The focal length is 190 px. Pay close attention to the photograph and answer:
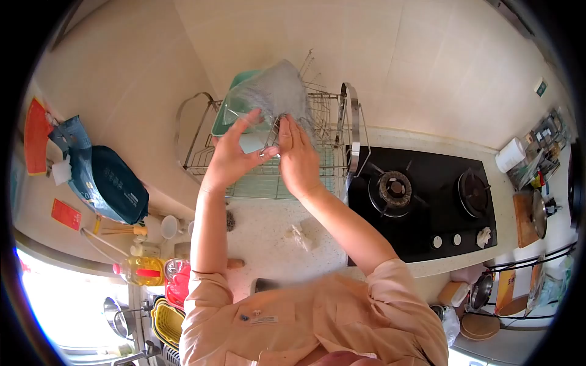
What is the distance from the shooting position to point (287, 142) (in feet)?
0.934

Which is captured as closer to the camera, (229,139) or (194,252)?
(229,139)

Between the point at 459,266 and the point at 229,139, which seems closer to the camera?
the point at 229,139

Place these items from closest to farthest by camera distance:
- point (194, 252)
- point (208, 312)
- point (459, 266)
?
1. point (208, 312)
2. point (194, 252)
3. point (459, 266)

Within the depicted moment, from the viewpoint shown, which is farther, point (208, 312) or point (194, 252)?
point (194, 252)

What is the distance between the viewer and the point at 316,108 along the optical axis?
1.409 ft

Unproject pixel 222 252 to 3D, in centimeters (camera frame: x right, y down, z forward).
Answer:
(-13.6, 12.1, 31.1)

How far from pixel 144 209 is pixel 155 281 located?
344mm

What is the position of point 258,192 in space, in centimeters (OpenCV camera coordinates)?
(-13.7, 1.9, 66.4)

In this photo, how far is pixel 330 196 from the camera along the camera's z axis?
12.32 inches

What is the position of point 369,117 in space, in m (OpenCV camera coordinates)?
(0.284, -0.272, 0.662)

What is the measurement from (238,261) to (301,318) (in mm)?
371

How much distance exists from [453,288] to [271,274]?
163.8 centimetres

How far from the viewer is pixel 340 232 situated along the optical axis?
31.1cm

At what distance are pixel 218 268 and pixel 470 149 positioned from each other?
3.922ft

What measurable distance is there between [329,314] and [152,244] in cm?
78.1

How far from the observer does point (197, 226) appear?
0.275 m

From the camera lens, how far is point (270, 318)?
0.807 ft

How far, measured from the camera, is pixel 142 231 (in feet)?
1.477

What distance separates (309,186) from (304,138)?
8.0cm

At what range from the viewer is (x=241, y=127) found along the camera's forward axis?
26.3cm

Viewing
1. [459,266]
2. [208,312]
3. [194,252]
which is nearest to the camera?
[208,312]

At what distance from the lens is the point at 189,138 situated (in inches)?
16.89
